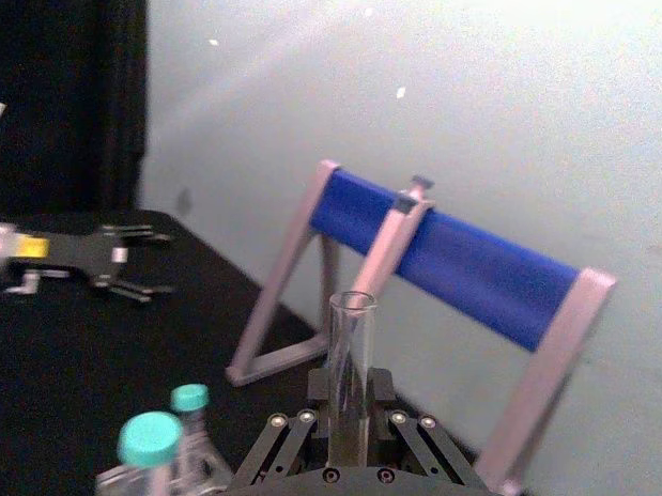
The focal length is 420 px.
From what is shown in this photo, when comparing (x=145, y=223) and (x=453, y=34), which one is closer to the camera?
(x=453, y=34)

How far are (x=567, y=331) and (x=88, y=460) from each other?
1.335ft

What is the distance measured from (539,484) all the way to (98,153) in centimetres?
101.0

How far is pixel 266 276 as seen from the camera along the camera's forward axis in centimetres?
72.5

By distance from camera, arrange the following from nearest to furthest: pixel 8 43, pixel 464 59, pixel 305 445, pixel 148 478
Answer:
1. pixel 305 445
2. pixel 148 478
3. pixel 464 59
4. pixel 8 43

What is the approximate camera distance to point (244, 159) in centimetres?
73.3

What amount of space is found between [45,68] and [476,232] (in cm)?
88.7

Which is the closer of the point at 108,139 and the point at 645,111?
the point at 645,111

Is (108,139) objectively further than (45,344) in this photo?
Yes

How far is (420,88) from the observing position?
1.586 feet

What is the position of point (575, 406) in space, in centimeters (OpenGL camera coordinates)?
(23.9, -15.5, -40.8)

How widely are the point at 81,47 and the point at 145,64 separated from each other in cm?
12.4

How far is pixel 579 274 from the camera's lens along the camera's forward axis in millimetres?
294

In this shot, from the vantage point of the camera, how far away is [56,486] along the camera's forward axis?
340mm

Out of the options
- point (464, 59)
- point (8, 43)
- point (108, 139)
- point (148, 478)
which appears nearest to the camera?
point (148, 478)

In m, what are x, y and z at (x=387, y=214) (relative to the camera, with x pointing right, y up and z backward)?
(0.054, 0.032, -0.400)

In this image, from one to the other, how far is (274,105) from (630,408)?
590mm

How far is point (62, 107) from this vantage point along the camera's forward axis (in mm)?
859

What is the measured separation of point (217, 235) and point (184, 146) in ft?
0.680

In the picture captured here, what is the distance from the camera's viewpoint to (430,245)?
0.369m

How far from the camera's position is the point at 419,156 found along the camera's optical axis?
49.6 centimetres

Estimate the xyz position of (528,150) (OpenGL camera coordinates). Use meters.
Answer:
(0.194, 0.096, -0.411)

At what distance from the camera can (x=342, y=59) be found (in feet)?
1.826
